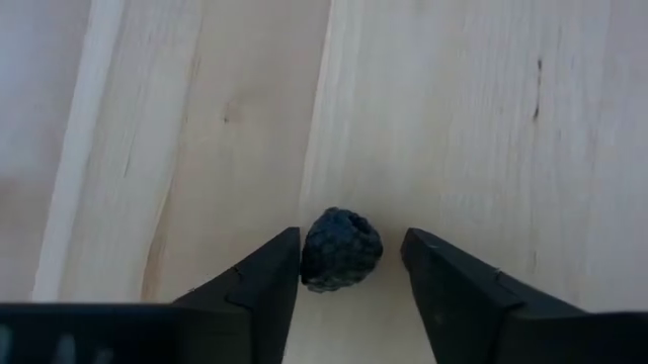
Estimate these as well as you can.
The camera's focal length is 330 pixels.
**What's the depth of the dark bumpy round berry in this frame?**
Maybe 9.4 cm.

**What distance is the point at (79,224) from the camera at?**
Estimated at 11.9 cm.

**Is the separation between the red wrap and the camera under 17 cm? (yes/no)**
I don't see a red wrap.

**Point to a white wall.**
The camera can't see the white wall from here.

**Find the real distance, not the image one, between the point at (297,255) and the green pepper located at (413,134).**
This image doesn't seem to have a green pepper in it.

